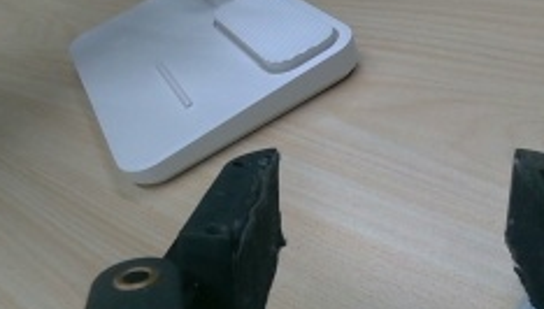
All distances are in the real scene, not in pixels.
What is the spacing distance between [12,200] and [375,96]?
176mm

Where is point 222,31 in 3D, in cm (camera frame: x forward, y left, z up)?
(28.4, 2.6, 6.8)

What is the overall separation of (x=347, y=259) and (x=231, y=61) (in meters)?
0.131

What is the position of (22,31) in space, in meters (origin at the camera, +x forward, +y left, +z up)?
(0.427, 0.192, 0.096)

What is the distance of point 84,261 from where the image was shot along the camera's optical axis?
0.211 m

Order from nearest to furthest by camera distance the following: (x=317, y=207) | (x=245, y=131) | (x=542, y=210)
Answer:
(x=542, y=210)
(x=317, y=207)
(x=245, y=131)

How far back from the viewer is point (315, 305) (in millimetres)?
160

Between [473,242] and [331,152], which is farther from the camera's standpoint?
[331,152]

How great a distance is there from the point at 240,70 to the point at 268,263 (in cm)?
17.4

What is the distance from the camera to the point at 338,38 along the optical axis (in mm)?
240

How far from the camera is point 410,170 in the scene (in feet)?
0.614

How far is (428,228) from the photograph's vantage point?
0.166 meters

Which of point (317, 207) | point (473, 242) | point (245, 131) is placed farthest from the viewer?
point (245, 131)

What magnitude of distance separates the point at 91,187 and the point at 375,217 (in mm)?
136

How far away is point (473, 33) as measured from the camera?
0.782 feet

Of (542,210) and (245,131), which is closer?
(542,210)

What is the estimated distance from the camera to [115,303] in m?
0.064

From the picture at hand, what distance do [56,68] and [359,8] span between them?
201 mm

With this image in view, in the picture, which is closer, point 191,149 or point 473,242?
point 473,242

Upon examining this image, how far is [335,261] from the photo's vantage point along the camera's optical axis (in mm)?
169

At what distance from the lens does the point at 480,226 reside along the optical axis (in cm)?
15.9

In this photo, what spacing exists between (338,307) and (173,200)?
9.2cm

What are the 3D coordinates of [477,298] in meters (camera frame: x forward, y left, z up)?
(0.142, -0.061, -0.043)
